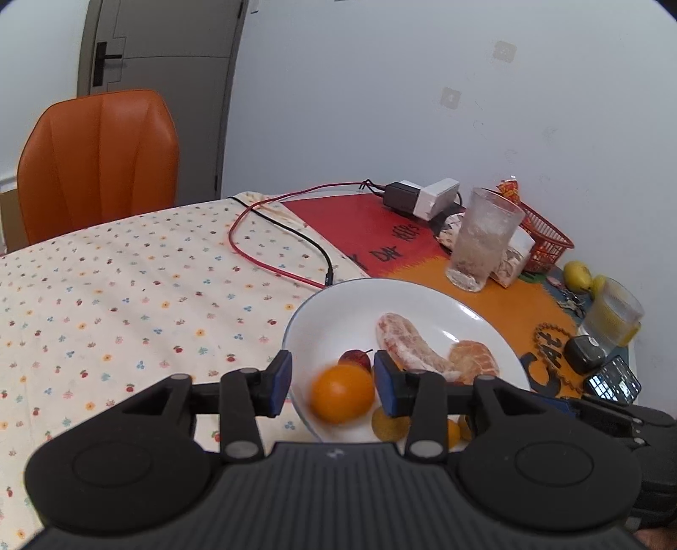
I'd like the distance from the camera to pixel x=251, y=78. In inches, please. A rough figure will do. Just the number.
53

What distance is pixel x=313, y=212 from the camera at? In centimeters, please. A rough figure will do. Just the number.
50

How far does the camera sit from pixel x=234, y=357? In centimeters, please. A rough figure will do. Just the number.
24

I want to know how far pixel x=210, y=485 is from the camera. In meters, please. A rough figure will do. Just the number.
0.05

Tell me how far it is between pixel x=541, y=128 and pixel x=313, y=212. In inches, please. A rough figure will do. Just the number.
22

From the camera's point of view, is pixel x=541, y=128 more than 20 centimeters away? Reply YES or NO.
YES.

